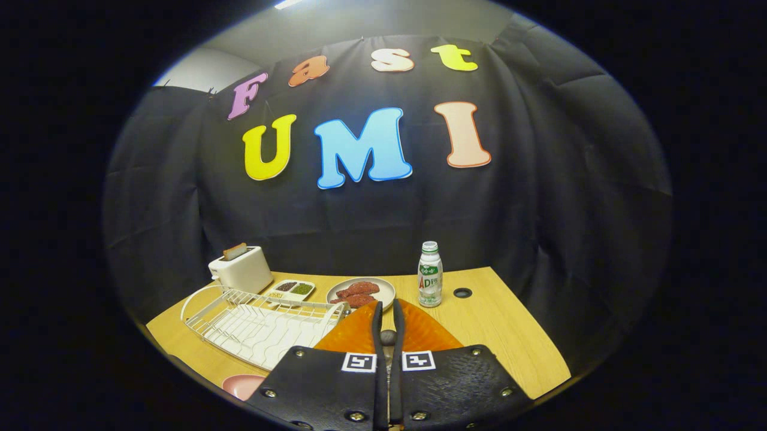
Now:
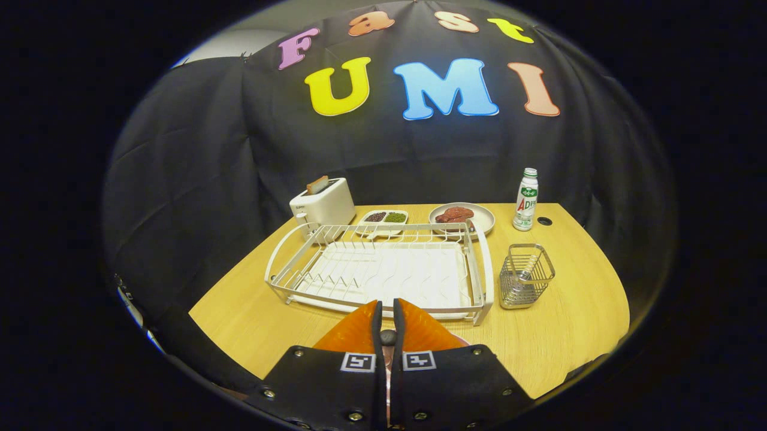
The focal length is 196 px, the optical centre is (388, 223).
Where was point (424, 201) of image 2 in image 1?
[338, 273]
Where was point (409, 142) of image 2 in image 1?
[321, 212]
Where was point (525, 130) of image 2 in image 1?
[445, 190]
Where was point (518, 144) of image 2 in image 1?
[435, 208]
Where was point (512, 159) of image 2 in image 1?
[428, 226]
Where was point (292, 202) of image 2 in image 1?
[210, 265]
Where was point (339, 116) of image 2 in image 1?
[264, 181]
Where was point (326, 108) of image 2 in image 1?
[255, 171]
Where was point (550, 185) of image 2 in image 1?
[478, 247]
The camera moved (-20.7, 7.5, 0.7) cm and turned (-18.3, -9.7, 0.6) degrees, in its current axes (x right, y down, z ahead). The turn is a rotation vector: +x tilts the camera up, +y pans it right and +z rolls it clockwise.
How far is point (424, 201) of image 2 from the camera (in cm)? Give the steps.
Match in image 1: (338, 273)
Lens distortion: too large to triangulate
Depth ~ 76.6 cm
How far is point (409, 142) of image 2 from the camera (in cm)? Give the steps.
Match in image 1: (321, 212)
Lens distortion: too large to triangulate
Depth ~ 65.7 cm
